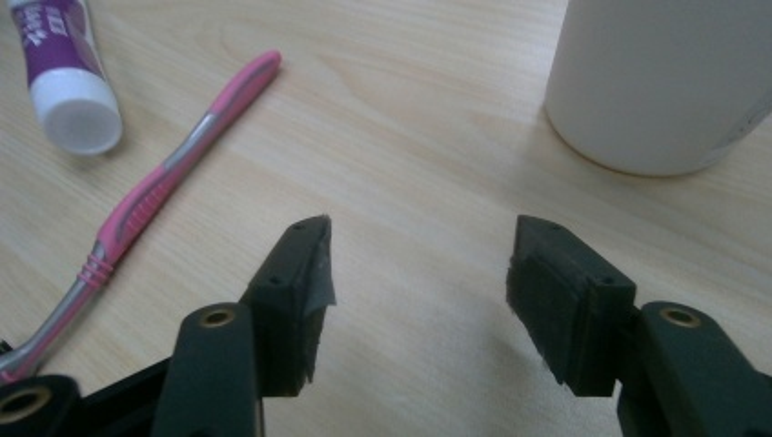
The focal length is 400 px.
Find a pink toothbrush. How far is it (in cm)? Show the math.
Position in the image: (166, 182)
Edge pixels: (122, 202), (148, 224)
Apparent span = sqrt((148 - 122)^2 + (224 - 202)^2) = 34 px
Real span: about 1.3 cm
Distance = focal length * real span / apparent span = 400 * 1.3 / 34 = 15.3 cm
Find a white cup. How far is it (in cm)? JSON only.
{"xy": [665, 82], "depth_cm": 11.5}
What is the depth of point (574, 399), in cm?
10.9
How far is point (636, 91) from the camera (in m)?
0.12
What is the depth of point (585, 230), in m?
0.13
